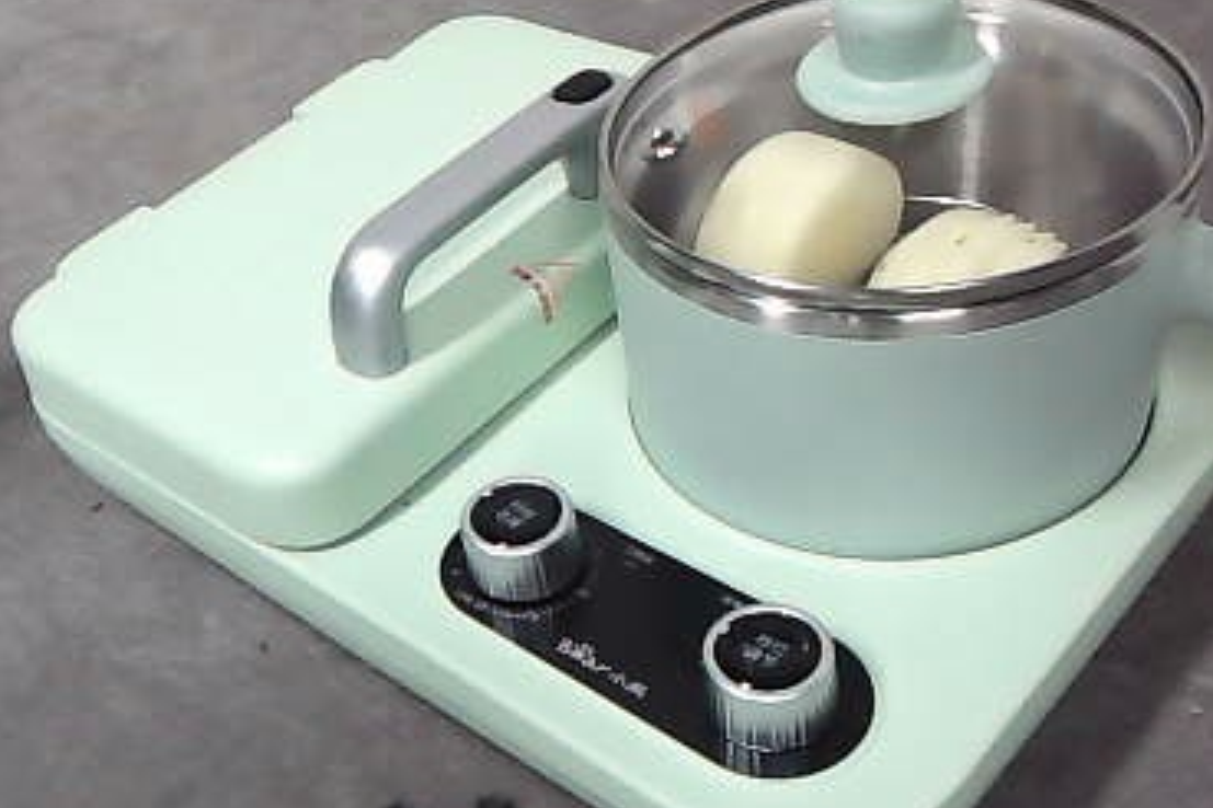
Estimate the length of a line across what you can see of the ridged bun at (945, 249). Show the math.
True size ≈ 4.4 cm
Edges: (881, 261), (1050, 230)
Size in pixels = √((1050 - 881)² + (261 - 230)²) = 172 px
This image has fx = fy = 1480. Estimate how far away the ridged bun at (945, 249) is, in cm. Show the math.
Distance from the camera = focal length × true size / size in pixels = 1480 × 4.4 / 172 = 37.9 cm
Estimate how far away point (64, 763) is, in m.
0.482
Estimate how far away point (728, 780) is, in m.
0.369
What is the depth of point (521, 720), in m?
0.398
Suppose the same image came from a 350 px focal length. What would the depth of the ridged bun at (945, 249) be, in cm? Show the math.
Distance from the camera = focal length × true size / size in pixels = 350 × 4.4 / 172 = 9.0 cm
